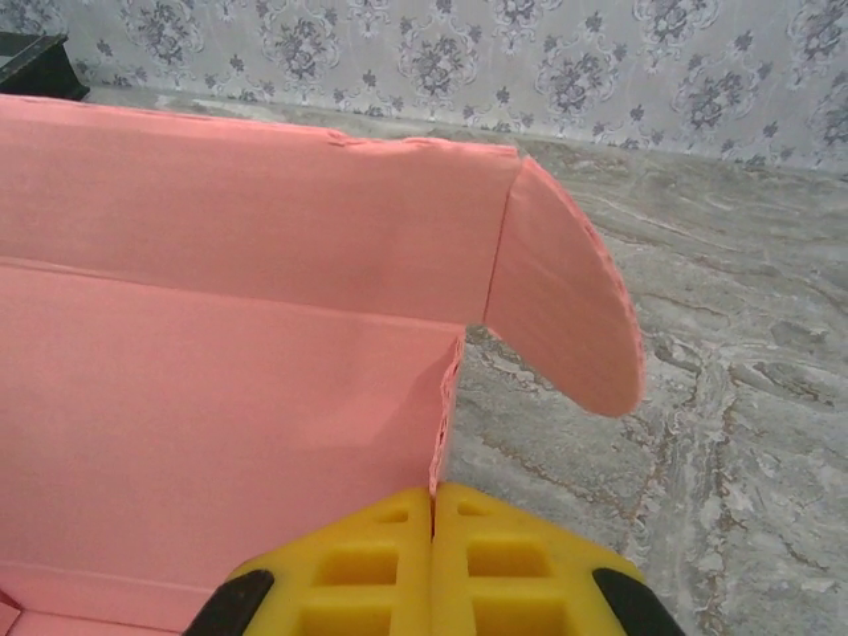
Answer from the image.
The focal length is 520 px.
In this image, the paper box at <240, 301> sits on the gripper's left.
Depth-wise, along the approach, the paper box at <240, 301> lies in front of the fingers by 2.5 cm.
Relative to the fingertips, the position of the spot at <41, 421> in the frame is higher.
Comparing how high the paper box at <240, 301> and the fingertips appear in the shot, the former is higher.
